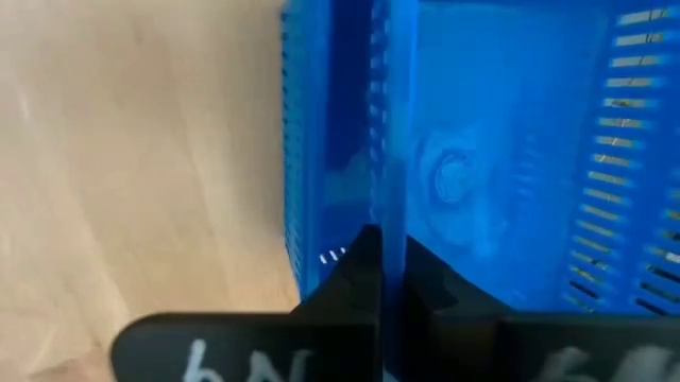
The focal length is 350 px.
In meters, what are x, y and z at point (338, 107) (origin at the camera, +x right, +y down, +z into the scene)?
(0.000, -0.040, 0.164)

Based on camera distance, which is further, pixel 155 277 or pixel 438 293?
pixel 155 277

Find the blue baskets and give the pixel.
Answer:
(479,159)

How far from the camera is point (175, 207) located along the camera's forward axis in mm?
167

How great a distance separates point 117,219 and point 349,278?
0.132 m

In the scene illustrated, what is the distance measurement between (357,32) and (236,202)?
10.3 cm

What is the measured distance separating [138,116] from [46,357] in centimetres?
12.7

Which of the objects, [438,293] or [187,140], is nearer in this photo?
[438,293]

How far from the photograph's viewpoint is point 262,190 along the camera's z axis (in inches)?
7.38

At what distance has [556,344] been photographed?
1.39 inches

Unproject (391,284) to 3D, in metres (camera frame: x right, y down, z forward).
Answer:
(0.012, 0.021, 0.076)

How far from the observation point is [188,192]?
0.548ft

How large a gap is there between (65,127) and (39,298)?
80 millimetres

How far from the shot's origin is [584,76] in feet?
0.686

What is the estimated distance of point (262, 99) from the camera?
167 millimetres

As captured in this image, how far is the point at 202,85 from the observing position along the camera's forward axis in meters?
0.150

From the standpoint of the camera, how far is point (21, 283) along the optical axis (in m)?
0.147
